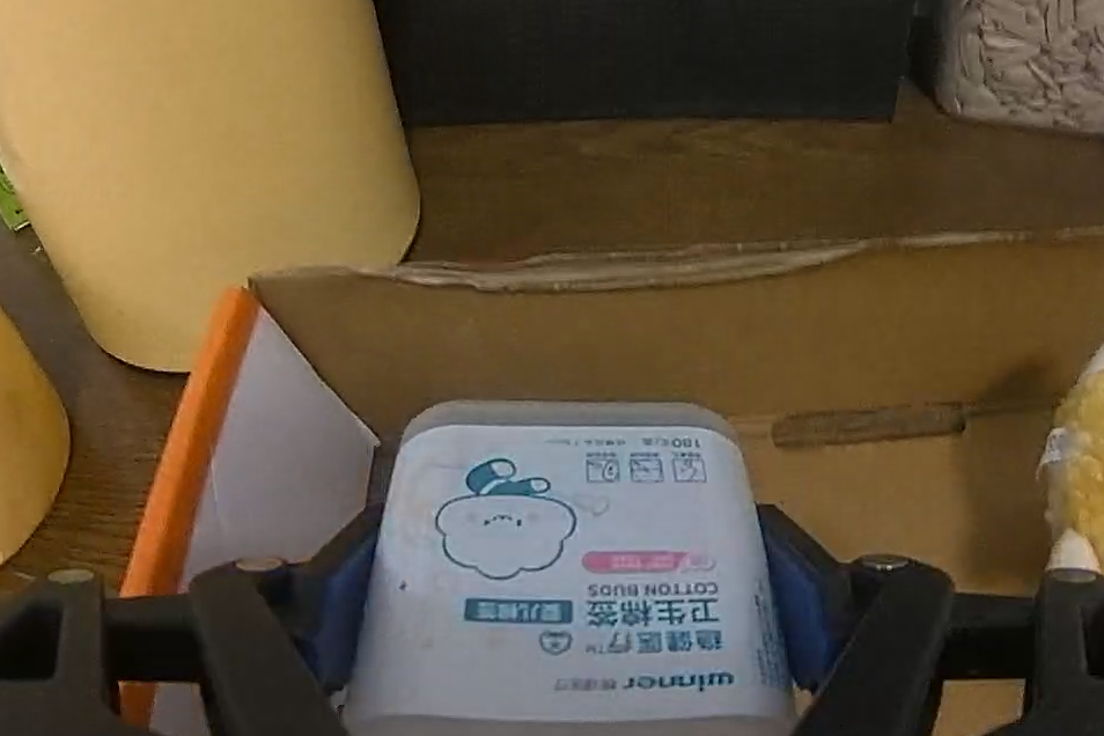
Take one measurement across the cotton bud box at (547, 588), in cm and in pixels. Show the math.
Real size ≈ 5.8 cm
Edges: (370, 585), (775, 594)
Size in pixels = √((775 − 370)² + (594 − 585)²) = 405 px
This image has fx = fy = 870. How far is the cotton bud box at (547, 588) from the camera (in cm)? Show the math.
Distance = focal length × real size ÷ size in pixels = 870 × 5.8 ÷ 405 = 12.5 cm
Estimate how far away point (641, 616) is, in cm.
11.1
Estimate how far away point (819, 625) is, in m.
0.11
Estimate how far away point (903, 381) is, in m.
0.23
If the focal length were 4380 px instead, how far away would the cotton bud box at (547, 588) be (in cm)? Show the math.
Distance = focal length × real size ÷ size in pixels = 4380 × 5.8 ÷ 405 = 62.7 cm
